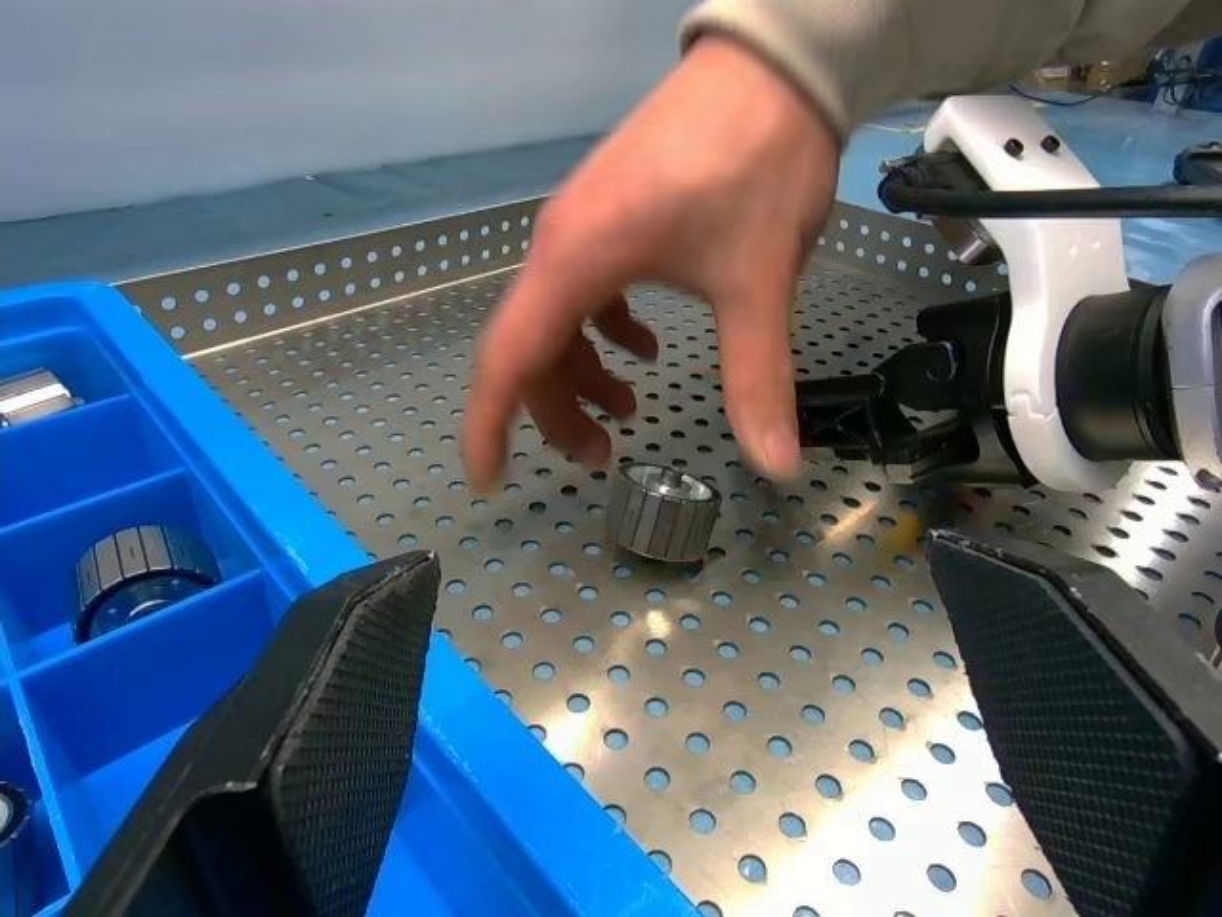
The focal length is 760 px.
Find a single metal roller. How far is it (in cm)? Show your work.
Position in the image: (661, 511)
Edge pixels: (610, 506), (716, 521)
Apparent span = √((716 - 610)² + (521 - 506)²) = 107 px
True span ≈ 3.7 cm
Distance from the camera = focal length × true span / apparent span = 760 × 3.7 / 107 = 26.3 cm
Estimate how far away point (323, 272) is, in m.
0.402
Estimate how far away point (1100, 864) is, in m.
0.071
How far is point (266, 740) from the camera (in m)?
0.062
